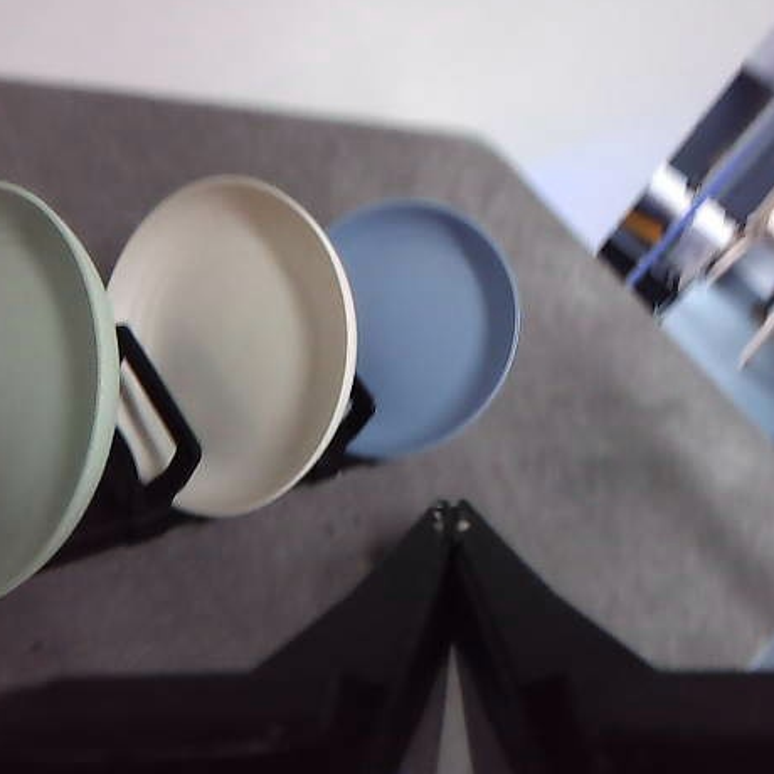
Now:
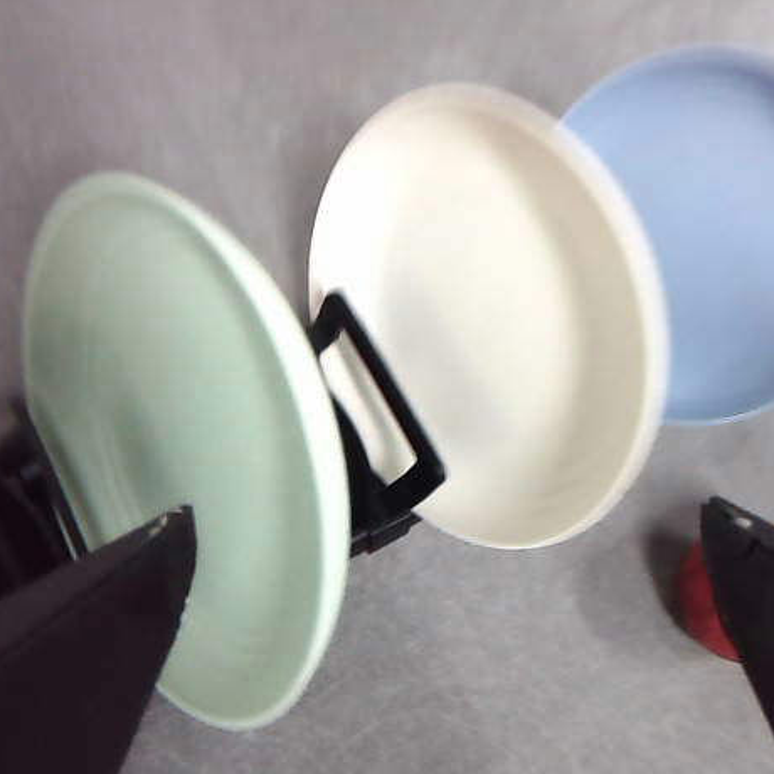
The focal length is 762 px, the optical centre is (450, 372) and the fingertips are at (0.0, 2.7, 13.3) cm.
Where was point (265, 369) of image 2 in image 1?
[64, 317]
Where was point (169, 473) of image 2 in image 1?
out of view
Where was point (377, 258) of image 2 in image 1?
[158, 309]
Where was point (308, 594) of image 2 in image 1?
[70, 482]
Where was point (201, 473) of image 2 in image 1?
out of view
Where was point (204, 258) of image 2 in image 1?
[25, 240]
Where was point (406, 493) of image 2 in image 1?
[166, 486]
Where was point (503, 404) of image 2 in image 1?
[250, 406]
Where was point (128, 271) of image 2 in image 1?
out of view
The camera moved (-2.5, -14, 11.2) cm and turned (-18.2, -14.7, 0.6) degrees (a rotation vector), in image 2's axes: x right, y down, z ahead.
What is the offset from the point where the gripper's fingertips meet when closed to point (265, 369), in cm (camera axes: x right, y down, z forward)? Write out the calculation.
Match in image 1: (64, 317)
Lens distortion: small
Corrected for the turn = (64, 317) rotated by (18.2, 14.7, -0.6) degrees = (267, 78)
Shift in y = 78 - 369 = -291 px
Pixels from centre = 78 - 372 = -294 px
Depth = (focal length · move down - pixels from centre · move ahead) / shift = (762 · (-14) - (-294) · 11.2) / (-291) = (-10668 - (-3292.8)) / (-291) = -7375.2 / (-291) = 25.3 cm
Right of the camera = (x - centre x) · depth / focal length = (265 - 450) · 25.3 / 762 = -6.1 cm
Down from the camera = (y - centre y) · depth / focal length = (369 - 372) · 25.3 / 762 = -0.1 cm
From the fingertips = (right, down, depth) - fingertips = (-6.1, -0.1, 25.3) - (0.0, 2.7, 13.3) = (-6.1, -2.8, 12.0) cm
Between the fingers? no
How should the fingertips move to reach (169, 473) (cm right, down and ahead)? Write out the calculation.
Match in image 1: out of view, so can't triangulate
Estimated depth ≈ 31.0 cm
Right of the camera = (x - centre x) · depth / focal length = (169 - 450) · 31.0 / 762 = -11.4 cm
Down from the camera = (y - centre y) · depth / focal length = (473 - 372) · 31.0 / 762 = 4.1 cm
From the fingertips = (right, down, depth) - fingertips = (-11.4, 4.1, 31.0) - (0.0, 2.7, 13.3) = (-11.4, 1.4, 17.7) cm
Between the fingers? no
